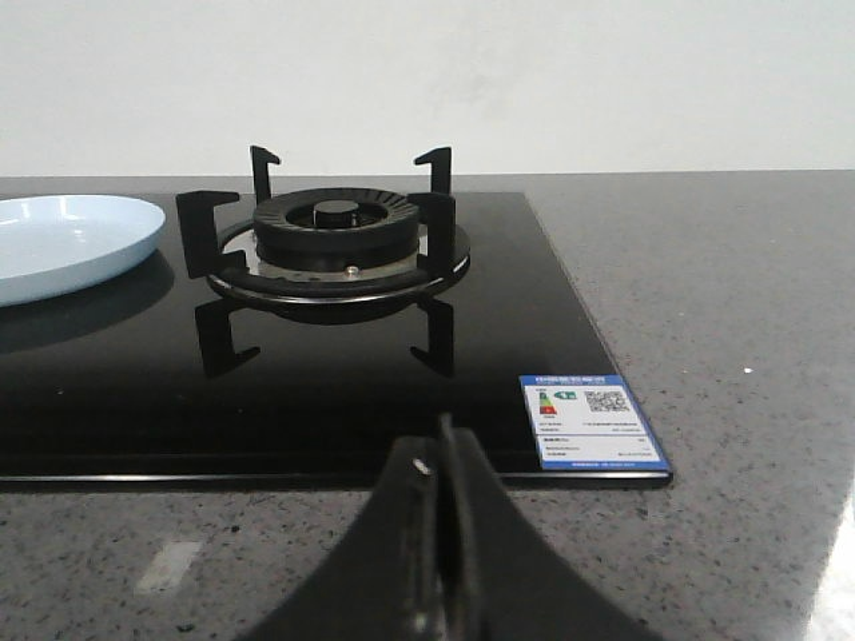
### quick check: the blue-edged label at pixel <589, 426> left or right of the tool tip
With the gripper as reference, the blue-edged label at pixel <589, 426> sits to the right.

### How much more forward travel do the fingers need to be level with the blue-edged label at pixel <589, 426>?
In the pointing direction, the distance still to close between the jaws and the blue-edged label at pixel <589, 426> is 13.1 centimeters.

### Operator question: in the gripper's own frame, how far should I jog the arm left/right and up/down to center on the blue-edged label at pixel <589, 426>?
To line the gripper up with the blue-edged label at pixel <589, 426> in its own frame, it should move 6.2 centimeters right and 6.6 centimeters down.

